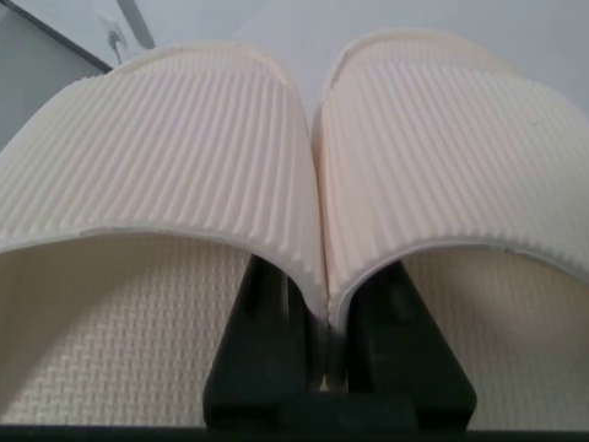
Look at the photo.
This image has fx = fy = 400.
* **measured depth of pixel column 539, row 65 (centimeters):** 28.0
* **measured depth of pixel column 513, row 55 (centimeters):** 28.6
* **measured depth of pixel column 547, row 74 (centimeters):** 27.5
* **measured depth of pixel column 546, row 77 (centimeters):** 27.3
* **measured depth of pixel column 515, row 57 (centimeters):** 28.5
* **measured depth of pixel column 199, row 30 (centimeters):** 59.0
